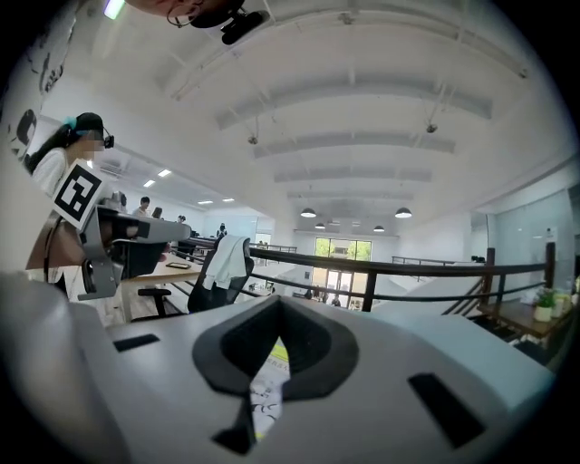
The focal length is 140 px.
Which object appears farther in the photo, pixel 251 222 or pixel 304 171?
pixel 251 222

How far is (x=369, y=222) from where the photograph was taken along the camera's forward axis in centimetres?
562.8

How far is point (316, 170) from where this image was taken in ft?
14.420

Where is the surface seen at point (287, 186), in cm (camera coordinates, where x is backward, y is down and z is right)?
(-530.7, -178.6, 11.6)

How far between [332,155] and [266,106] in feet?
7.257

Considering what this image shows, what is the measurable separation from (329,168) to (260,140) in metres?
2.292

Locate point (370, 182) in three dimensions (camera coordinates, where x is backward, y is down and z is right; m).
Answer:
(-4.142, -1.672, 2.948)

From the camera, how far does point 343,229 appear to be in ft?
19.809

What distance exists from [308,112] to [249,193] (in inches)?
110.43

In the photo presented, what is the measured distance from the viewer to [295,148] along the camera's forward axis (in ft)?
10.784

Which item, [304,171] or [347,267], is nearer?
[347,267]

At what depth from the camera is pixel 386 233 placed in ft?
17.200

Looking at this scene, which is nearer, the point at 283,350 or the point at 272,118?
the point at 283,350

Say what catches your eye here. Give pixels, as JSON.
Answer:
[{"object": "book", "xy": [265, 392]}]

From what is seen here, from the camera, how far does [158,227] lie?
13.3 cm

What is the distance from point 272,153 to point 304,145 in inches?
37.06

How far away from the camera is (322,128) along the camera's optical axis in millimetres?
2644

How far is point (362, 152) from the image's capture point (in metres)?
3.100
